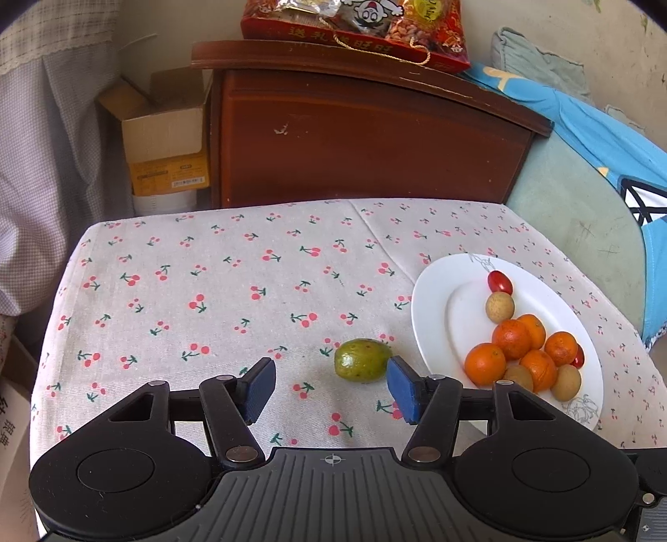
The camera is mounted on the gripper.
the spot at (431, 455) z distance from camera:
6.0 centimetres.
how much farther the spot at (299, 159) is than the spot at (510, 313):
9.9 centimetres.
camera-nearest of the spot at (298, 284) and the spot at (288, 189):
The spot at (298, 284).
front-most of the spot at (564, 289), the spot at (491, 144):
The spot at (564, 289).
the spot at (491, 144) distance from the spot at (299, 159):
27.0 centimetres.
